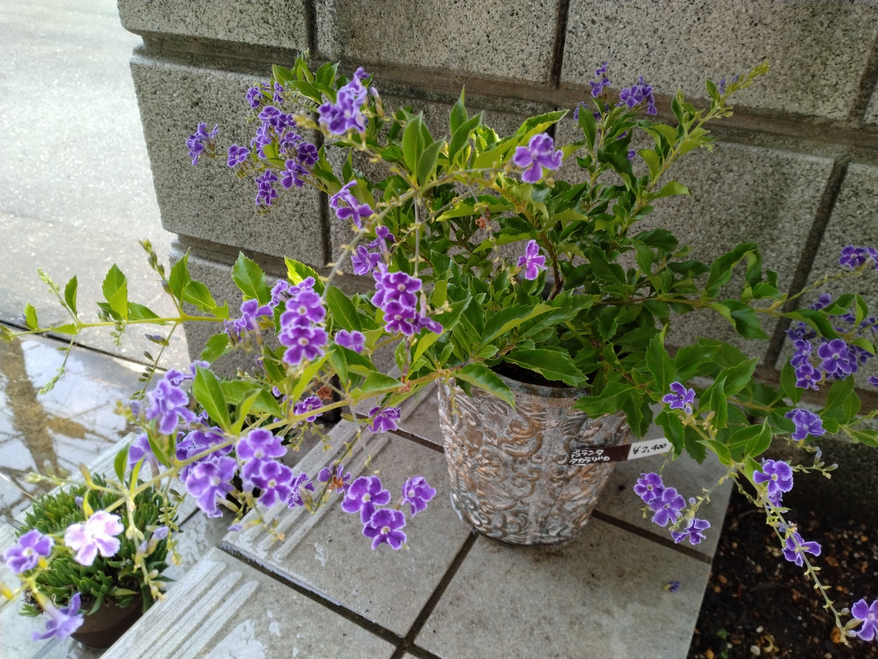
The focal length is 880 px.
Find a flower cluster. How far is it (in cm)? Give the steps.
Pixel: (384, 516)
Opposite edges: (342, 510), (434, 495)
Apparent span = √((434 − 342)² + (510 − 495)²) = 93 px
Actual span ≈ 5.8 cm
Depth = focal length × actual span / apparent span = 880 × 5.8 / 93 = 54.9 cm
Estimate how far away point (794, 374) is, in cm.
68.6
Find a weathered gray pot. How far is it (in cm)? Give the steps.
Pixel: (523, 461)
Opposite edges: (439, 422), (600, 490)
Apparent span = √((600 − 439)² + (490 − 422)²) = 175 px
Actual span ≈ 14.5 cm
Depth = focal length × actual span / apparent span = 880 × 14.5 / 175 = 72.9 cm
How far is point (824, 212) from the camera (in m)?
0.780
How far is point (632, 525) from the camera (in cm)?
82.9
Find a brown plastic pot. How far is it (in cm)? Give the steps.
Pixel: (108, 623)
Opposite edges: (78, 641), (142, 603)
Apparent span = √((142 − 78)² + (641 − 603)²) = 74 px
Actual span ≈ 7.3 cm
Depth = focal length × actual span / apparent span = 880 × 7.3 / 74 = 86.8 cm
